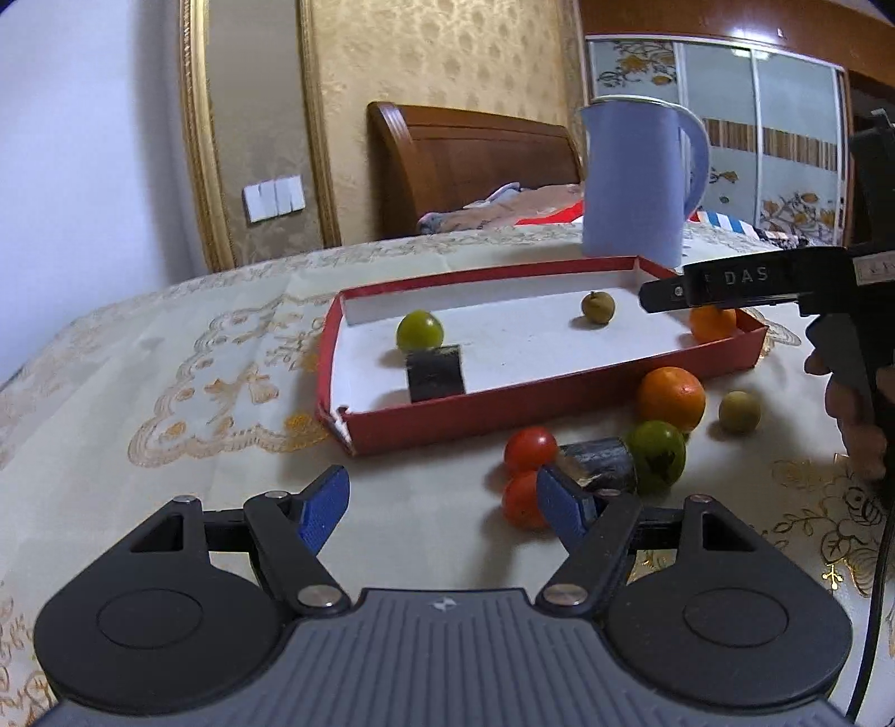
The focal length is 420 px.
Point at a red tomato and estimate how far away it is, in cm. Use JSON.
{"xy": [532, 448], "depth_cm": 19.3}
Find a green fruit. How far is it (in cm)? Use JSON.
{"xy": [420, 331], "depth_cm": 30.3}
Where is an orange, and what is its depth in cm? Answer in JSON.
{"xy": [669, 395], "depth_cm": 20.7}
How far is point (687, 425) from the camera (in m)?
0.20
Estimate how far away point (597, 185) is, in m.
0.50
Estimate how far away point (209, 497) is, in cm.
19.7
